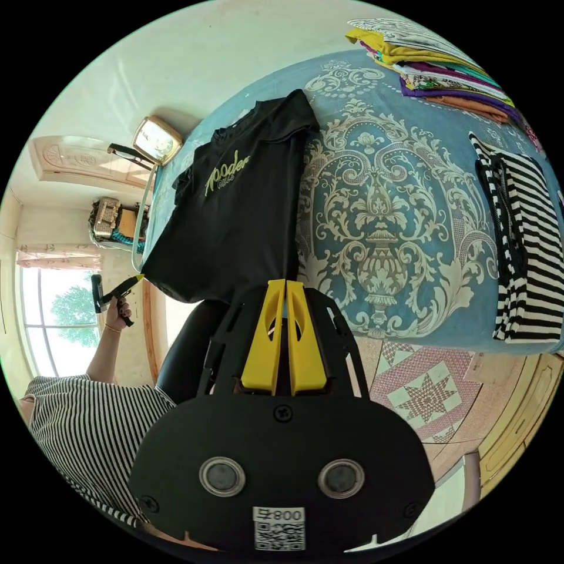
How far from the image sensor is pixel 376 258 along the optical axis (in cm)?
21.0

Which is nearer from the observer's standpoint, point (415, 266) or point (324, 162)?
point (415, 266)

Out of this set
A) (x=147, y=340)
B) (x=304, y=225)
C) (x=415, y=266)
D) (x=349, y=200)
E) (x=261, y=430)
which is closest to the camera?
(x=261, y=430)

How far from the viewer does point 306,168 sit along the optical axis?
10.84 inches

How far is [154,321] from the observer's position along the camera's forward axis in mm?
2695

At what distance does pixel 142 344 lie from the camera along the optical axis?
2.74 m

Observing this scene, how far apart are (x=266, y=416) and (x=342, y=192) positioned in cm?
29.8

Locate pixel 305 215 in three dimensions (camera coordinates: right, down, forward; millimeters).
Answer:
(41, -125, 274)

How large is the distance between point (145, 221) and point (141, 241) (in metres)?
0.34

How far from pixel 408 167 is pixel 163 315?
316.9 cm

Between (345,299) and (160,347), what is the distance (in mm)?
3558

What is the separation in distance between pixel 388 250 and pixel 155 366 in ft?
14.74

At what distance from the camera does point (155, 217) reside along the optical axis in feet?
2.95

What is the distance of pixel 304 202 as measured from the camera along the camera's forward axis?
0.908 ft

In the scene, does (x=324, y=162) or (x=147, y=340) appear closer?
(x=324, y=162)

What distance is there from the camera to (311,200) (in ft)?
0.89

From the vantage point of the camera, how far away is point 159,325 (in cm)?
250.6

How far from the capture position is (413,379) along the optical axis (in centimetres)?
53.4

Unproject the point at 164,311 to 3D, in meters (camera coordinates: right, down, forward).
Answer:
(-1.924, 0.389, 2.282)

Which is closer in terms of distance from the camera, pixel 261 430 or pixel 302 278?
pixel 261 430

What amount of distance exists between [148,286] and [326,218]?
370.6cm

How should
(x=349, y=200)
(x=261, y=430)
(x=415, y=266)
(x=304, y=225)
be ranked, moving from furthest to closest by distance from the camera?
(x=304, y=225)
(x=349, y=200)
(x=415, y=266)
(x=261, y=430)

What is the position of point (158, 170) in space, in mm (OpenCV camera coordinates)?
(-979, -916, 880)
